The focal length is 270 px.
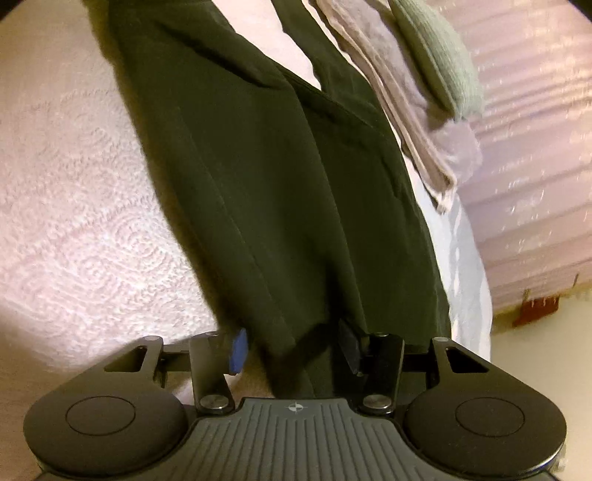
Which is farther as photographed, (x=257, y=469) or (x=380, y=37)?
(x=380, y=37)

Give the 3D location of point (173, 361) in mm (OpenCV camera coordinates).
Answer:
(-37, 34, 79)

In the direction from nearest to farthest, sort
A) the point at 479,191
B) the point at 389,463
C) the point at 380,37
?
the point at 389,463
the point at 380,37
the point at 479,191

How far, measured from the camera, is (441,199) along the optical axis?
622mm

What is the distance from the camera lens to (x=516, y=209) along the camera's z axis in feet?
3.849

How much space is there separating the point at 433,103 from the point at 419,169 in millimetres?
187

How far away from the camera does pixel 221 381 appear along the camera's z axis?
6.7 cm

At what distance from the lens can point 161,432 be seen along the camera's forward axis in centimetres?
4.5

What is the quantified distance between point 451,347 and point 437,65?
0.724 meters

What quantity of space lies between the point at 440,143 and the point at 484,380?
0.693 meters

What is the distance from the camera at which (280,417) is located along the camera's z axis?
0.175 feet

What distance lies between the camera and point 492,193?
1.236 m

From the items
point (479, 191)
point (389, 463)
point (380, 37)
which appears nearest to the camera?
point (389, 463)

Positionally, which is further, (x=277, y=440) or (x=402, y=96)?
(x=402, y=96)

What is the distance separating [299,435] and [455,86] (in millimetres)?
755

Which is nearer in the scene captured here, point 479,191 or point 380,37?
point 380,37

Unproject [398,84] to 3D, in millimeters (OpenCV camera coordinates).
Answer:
(276, -426, 530)

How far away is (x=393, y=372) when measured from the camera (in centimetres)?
6.7

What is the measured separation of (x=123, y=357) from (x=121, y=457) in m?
0.039

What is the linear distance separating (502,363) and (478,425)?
2.106 m

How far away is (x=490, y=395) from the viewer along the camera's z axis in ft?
0.156

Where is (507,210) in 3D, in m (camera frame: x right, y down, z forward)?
(1.319, -0.278, 1.214)

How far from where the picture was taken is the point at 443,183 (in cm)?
59.5
